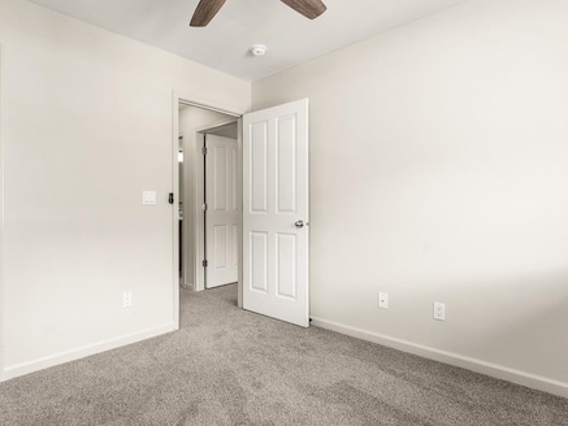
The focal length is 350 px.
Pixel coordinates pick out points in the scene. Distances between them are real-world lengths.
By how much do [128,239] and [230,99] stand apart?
1.72m

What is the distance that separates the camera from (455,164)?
8.04ft

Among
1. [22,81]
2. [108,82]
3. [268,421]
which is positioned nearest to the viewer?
[268,421]

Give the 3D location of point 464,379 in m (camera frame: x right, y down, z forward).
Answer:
(1.10, 1.02, 2.23)

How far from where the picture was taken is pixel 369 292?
2.85m

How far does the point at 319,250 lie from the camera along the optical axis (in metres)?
3.16

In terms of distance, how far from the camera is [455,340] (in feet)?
8.00

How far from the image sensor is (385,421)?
5.78 feet

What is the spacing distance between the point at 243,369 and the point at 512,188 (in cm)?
202

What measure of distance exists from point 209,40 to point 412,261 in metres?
2.30

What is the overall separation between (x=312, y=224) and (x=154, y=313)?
61.6 inches

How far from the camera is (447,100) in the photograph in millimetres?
2480

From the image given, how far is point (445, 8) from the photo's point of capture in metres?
2.47

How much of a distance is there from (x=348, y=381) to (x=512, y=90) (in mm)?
2020

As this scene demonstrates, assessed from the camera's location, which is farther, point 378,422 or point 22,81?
point 22,81

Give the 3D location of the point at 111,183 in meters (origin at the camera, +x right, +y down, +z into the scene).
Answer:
(-1.31, -0.22, 2.56)

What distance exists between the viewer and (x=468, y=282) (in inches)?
94.3

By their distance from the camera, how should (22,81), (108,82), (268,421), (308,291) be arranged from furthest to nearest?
(308,291) > (108,82) > (22,81) > (268,421)

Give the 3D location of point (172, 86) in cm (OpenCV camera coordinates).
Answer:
(-97, -109, 296)

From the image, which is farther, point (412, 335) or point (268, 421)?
point (412, 335)

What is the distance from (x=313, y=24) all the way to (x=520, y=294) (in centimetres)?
225

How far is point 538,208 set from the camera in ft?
7.09

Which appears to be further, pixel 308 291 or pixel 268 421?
pixel 308 291
